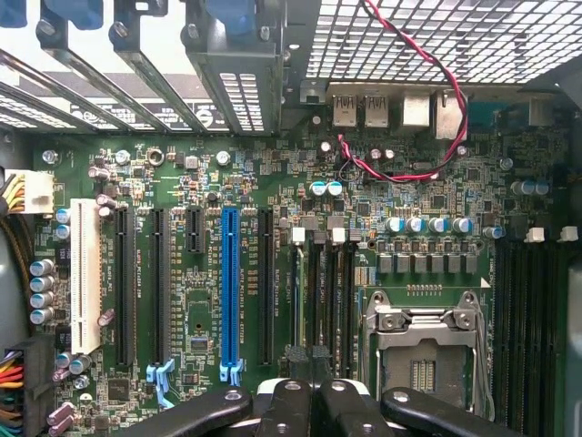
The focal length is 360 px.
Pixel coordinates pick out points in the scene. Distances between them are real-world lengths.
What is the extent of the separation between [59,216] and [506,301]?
0.888 feet

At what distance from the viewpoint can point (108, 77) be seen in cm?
12.7

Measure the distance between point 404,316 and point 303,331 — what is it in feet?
0.202

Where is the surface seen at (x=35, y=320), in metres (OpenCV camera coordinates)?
(-0.145, 0.056, 0.202)

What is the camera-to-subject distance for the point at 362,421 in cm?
7.9

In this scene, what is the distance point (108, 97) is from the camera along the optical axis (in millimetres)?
151

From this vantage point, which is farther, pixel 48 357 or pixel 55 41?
pixel 48 357

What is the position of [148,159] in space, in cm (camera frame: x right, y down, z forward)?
(-8.4, -3.7, 21.1)

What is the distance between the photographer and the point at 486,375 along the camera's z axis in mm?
218

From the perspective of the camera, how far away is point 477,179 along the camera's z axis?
0.721 feet

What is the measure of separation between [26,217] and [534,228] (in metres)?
0.291

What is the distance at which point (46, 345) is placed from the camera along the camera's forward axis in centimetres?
20.3

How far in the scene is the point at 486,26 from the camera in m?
0.125

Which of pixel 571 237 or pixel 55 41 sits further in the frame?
pixel 571 237

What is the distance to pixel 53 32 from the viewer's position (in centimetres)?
10.1

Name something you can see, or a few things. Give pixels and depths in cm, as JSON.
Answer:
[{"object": "ram", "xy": [298, 291], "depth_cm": 21.0}, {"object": "CPU socket", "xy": [423, 350], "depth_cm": 21.7}]

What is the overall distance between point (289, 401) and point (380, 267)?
0.136m
